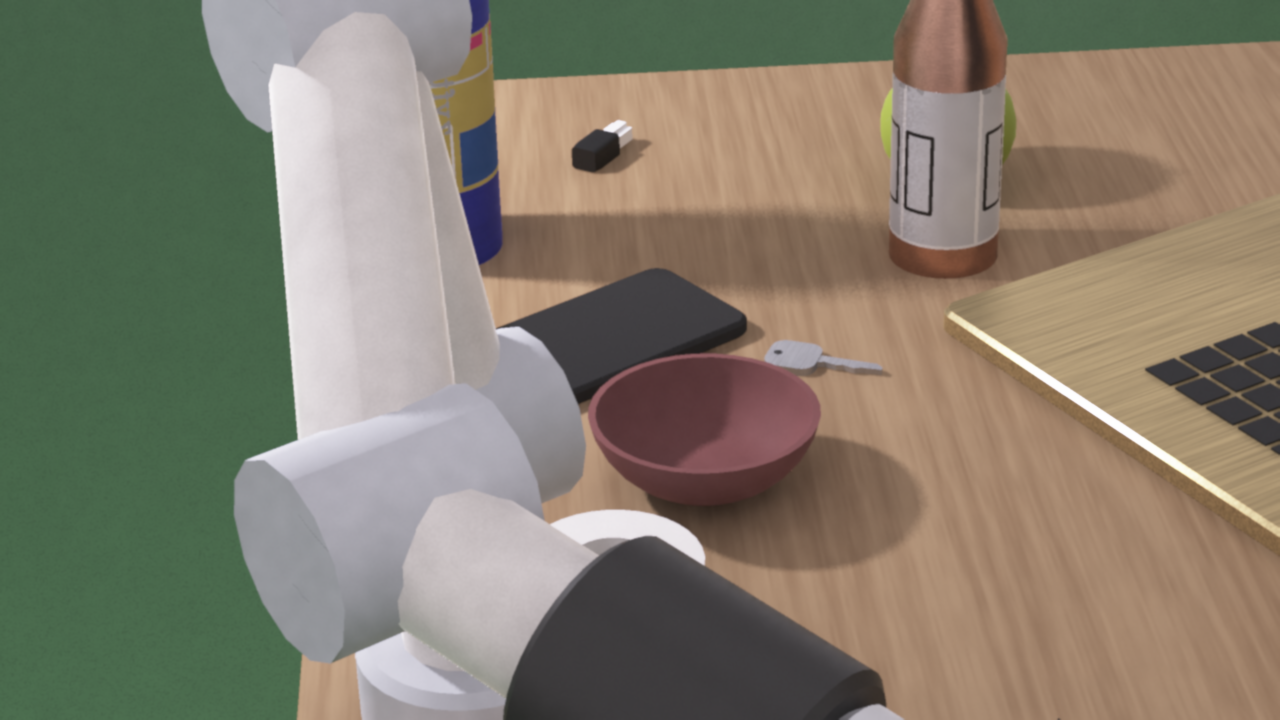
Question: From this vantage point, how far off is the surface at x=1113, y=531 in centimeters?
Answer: around 102.2 cm

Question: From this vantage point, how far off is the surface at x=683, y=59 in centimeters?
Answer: around 305.6 cm

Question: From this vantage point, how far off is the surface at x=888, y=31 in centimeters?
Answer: around 311.3 cm

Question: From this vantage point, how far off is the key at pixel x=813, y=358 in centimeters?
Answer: around 113.8 cm

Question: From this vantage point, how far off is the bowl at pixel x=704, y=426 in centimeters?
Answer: around 108.5 cm

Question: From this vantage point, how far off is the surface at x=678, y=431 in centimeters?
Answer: around 108.3 cm

